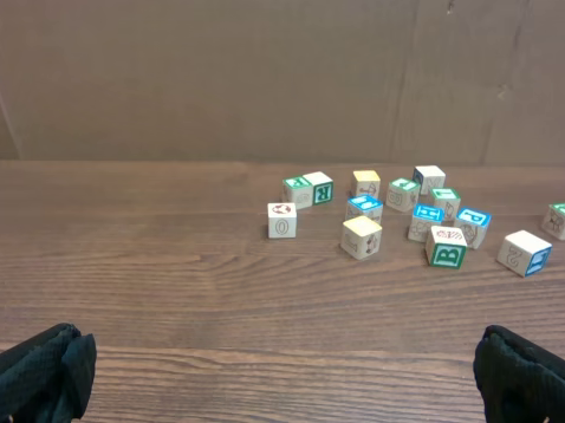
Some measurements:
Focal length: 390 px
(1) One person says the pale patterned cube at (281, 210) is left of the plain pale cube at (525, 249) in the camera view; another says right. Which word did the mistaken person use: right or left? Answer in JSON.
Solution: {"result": "right"}
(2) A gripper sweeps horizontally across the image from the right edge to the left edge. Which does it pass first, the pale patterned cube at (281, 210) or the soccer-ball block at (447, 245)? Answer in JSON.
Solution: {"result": "the soccer-ball block"}
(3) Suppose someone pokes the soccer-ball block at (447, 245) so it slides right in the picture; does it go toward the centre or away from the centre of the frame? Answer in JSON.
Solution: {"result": "away from the centre"}
